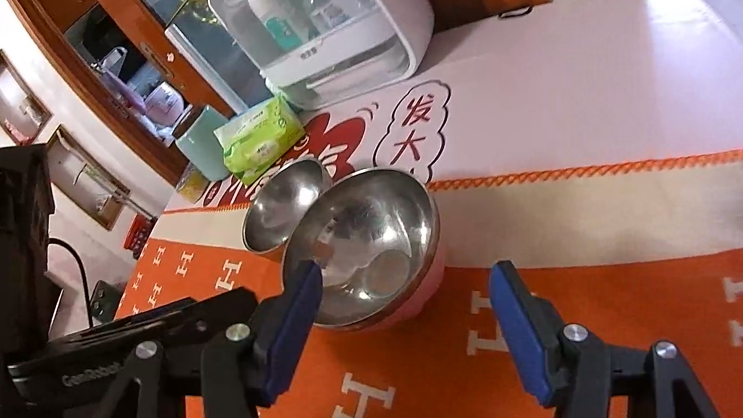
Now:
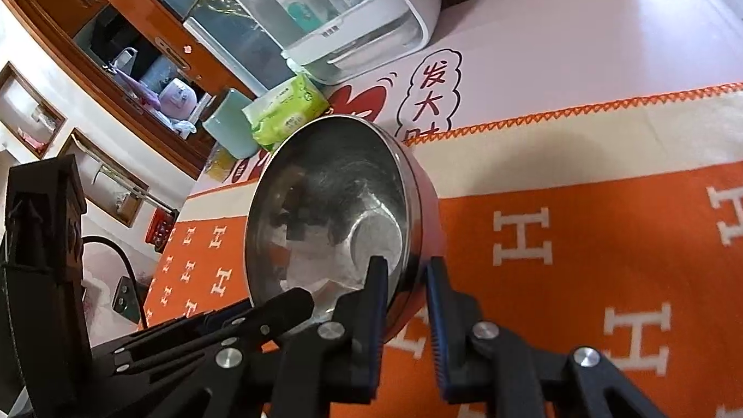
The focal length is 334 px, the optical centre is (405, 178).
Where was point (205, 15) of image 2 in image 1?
[190, 23]
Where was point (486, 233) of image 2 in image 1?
[462, 315]
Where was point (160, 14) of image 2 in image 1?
[146, 19]
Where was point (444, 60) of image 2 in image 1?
[431, 94]
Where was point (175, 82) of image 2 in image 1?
[163, 86]
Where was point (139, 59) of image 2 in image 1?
[128, 60]
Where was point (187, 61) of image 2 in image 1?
[170, 69]
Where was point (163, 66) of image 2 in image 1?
[151, 69]
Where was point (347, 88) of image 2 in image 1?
[325, 116]
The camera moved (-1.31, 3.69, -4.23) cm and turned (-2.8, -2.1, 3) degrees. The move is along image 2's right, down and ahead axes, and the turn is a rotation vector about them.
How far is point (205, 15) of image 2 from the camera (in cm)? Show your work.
In image 1: (190, 23)
Lens distortion: too large to triangulate
Depth ≈ 64.5 cm
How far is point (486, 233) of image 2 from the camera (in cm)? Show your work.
In image 1: (462, 315)
Lens distortion: too large to triangulate
Depth ≈ 25.6 cm
